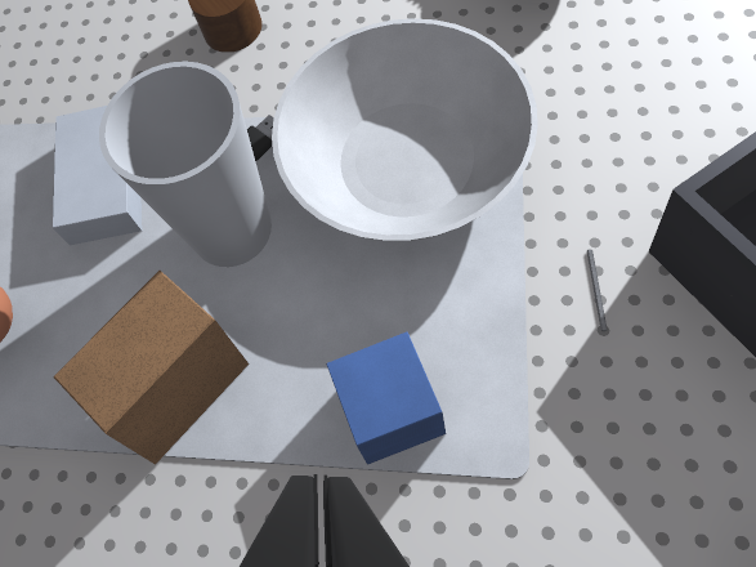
- How deep is the bowl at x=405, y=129 relative to the fingertips, in the gripper's pointing direction in centimetres? Digits only.
= 34.1
- How deep is the box at x=152, y=369 relative to the fingertips, in the gripper's pointing direction in centimetres? Digits only.
= 23.2
- How deep is the cup relative to the fingertips, in the gripper's pointing direction in centimetres? Digits only.
= 29.4
- How deep is the block at x=89, y=184 relative to the fingertips, in the gripper's pointing direction in centimetres? Digits only.
= 33.9
- How deep is the plug relative to the fingertips, in the gripper's pointing direction in centimetres? Digits only.
= 35.3
- How deep is the block at x=387, y=398 relative to the fingertips, in the gripper's pointing direction in centimetres? Digits only.
= 23.4
